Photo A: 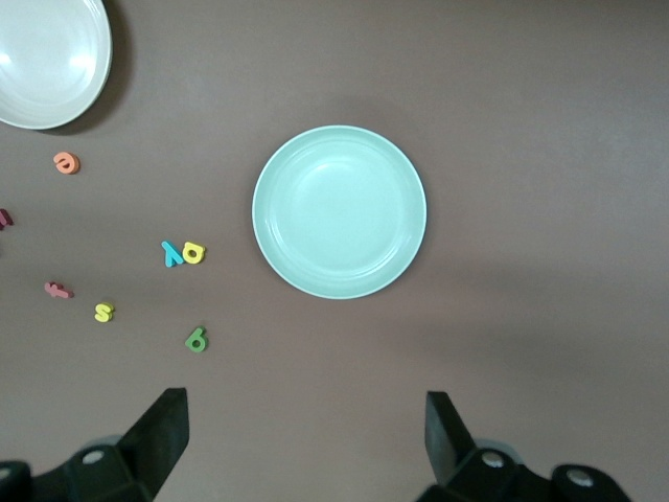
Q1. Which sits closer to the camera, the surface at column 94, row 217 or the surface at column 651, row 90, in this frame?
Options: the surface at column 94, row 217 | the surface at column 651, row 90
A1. the surface at column 651, row 90

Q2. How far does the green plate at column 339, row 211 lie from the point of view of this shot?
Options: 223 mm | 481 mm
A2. 481 mm

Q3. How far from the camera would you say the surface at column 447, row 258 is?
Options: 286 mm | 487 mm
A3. 487 mm

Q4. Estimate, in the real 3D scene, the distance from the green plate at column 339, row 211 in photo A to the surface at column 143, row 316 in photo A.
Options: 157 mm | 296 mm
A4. 296 mm

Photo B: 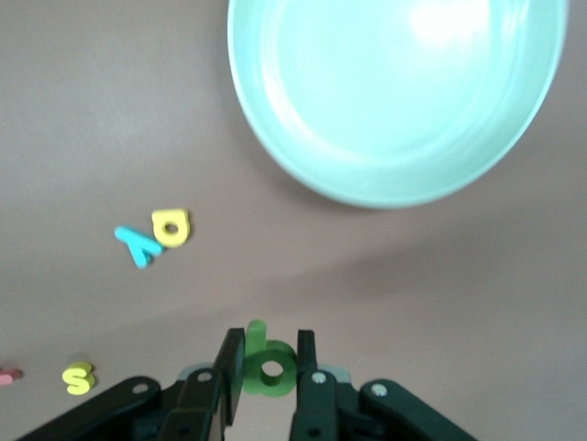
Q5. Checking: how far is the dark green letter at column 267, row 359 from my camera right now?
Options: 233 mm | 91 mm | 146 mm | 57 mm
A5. 146 mm

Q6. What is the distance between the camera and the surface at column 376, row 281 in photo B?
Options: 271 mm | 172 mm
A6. 271 mm

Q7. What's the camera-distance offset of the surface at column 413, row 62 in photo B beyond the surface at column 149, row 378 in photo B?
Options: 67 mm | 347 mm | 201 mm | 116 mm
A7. 116 mm

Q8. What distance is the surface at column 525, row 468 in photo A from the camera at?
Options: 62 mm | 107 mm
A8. 107 mm

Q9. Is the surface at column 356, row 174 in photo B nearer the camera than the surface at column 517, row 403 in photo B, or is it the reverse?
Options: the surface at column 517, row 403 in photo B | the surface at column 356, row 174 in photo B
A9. the surface at column 356, row 174 in photo B

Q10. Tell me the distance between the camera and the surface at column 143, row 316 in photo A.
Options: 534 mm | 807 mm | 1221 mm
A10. 534 mm

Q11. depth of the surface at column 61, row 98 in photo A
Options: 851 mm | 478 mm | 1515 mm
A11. 478 mm

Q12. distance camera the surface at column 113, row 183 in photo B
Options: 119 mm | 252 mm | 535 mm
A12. 252 mm

